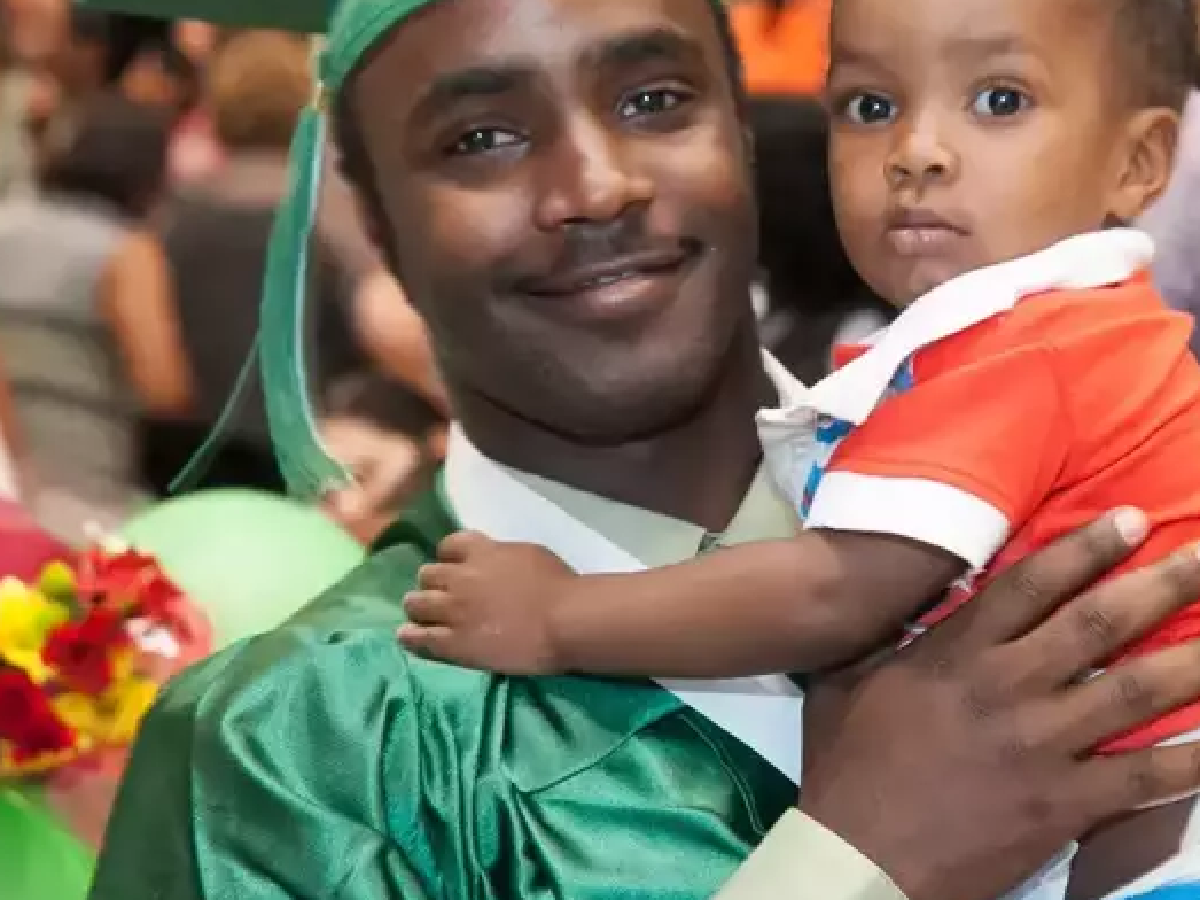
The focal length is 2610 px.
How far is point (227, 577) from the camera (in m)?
2.764
